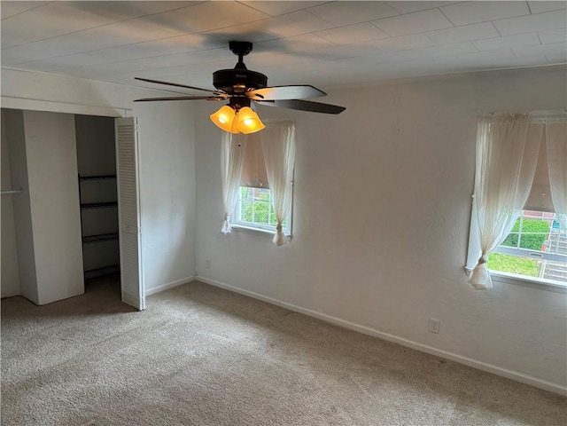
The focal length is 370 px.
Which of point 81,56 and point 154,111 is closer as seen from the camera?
point 81,56

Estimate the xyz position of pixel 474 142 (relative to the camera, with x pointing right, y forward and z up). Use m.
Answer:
(1.55, 3.02, 0.57)

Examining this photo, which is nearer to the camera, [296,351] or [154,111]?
[296,351]

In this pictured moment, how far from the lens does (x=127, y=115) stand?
4.12 meters

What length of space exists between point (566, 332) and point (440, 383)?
3.30ft

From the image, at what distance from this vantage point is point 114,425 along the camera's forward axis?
237cm

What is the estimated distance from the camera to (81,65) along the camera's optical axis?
3.08 meters

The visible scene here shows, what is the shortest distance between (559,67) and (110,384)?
3979 millimetres

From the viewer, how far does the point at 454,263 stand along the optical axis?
3.21 metres

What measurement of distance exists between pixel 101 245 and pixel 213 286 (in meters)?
1.75

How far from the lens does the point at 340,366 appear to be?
10.3 feet

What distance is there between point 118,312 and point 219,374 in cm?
168

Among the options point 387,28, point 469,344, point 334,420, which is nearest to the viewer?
point 387,28

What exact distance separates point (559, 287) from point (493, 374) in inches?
35.2

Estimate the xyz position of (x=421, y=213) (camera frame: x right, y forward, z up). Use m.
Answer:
(1.22, 3.31, 0.00)

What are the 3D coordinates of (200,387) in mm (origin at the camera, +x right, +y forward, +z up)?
(-621, 2797, -1304)

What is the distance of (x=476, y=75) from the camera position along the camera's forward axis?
2957 mm

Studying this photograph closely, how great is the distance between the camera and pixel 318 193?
3869 millimetres

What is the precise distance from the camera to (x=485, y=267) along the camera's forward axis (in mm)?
3010

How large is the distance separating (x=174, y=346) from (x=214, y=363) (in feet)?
1.59

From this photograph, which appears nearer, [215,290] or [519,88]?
[519,88]

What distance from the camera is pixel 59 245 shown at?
14.1 feet

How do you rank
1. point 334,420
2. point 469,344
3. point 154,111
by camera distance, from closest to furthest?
point 334,420, point 469,344, point 154,111
